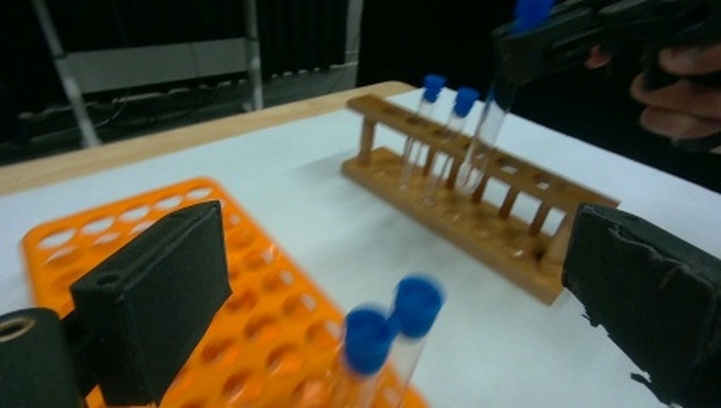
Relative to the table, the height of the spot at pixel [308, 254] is 0 mm.
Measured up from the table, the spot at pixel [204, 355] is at 47 mm.
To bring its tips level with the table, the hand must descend 145 mm.
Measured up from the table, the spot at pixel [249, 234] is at 47 mm.
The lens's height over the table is 218 mm.
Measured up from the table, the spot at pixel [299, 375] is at 49 mm.
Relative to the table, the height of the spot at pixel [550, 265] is 24 mm.
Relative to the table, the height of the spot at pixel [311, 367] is 49 mm.
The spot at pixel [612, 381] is 0 mm above the table.
